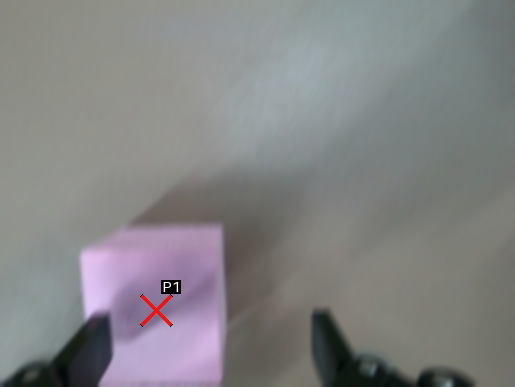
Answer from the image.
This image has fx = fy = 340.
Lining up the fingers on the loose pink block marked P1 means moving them 1 inch left and 0 inches up.
